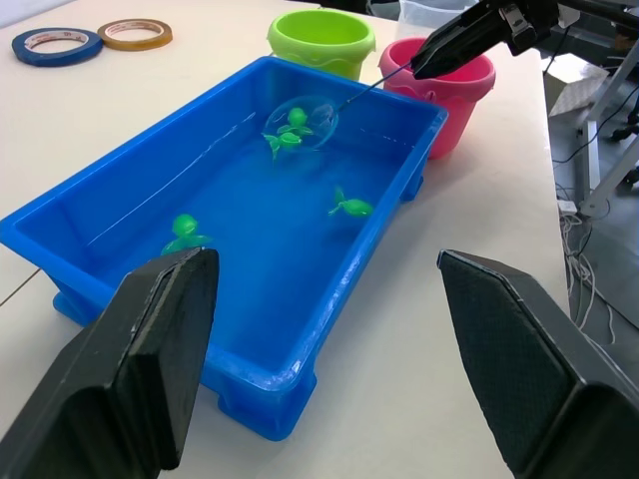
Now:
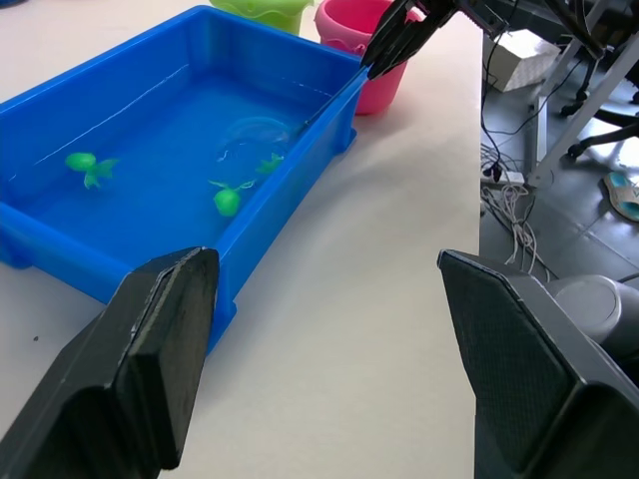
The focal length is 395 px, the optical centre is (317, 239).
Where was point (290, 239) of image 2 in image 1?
[366, 298]
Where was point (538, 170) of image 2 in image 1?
[592, 198]
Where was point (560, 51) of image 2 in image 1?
[609, 74]
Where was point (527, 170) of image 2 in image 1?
[579, 198]
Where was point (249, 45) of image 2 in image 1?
[313, 94]
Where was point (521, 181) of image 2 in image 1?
[573, 210]
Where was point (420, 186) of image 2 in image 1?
[495, 235]
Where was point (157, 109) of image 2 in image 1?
[223, 160]
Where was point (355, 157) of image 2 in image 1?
[424, 204]
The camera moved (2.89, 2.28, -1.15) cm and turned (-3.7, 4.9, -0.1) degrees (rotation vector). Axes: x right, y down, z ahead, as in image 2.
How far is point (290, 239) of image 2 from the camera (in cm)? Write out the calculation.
Same point in image 1: (366, 298)
Lens distortion: small
Corrected for the turn = (366, 298) rotated by (3.7, -4.9, 0.1) degrees = (332, 272)
Shift in x = 332 - 290 = 42 px
Pixels from centre = 332 - 317 = 15 px
Depth = (focal length * move right - pixels from centre * move ahead) / shift = (395 * 2.89 - 15 * (-1.15)) / 42 = (1141.55 - (-17.25)) / 42 = 1158.8 / 42 = 27.6 cm
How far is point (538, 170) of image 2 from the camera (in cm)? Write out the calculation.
Same point in image 1: (592, 198)
Lens distortion: small
Corrected for the turn = (592, 198) rotated by (3.7, -4.9, 0.1) degrees = (547, 175)
Shift in x = 547 - 538 = 9 px, too small to triangulate
Estimated depth: about 129.5 cm
